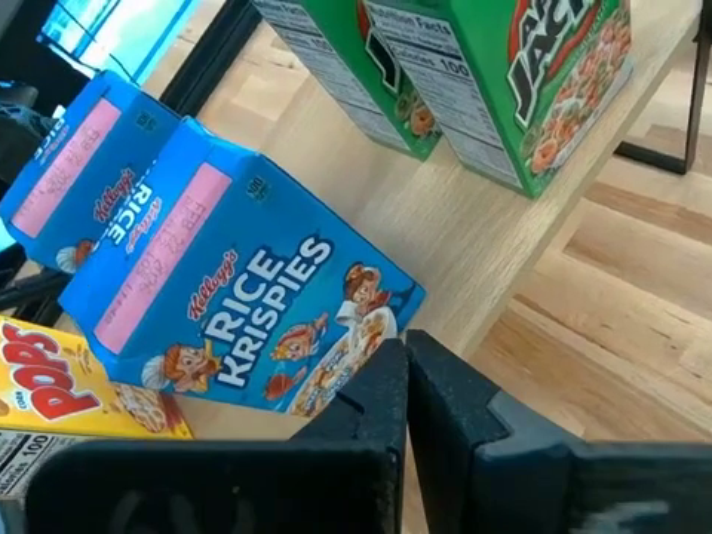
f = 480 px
camera-to-spot at pixel (393, 257) distance ... 239 millimetres.
d(the spot at pixel (21, 473), the spot at pixel (634, 306)) ... 352 millimetres.
camera depth of the spot at pixel (634, 306) ... 310 millimetres.
viewer distance to the spot at pixel (644, 278) ... 313 millimetres.
the spot at pixel (413, 252) z-depth ... 234 millimetres.
estimated 3D distance, the spot at pixel (327, 199) to the spot at pixel (413, 252) ... 68 millimetres.
true distance the spot at pixel (393, 257) to the spot at pixel (644, 278) ... 186 millimetres.
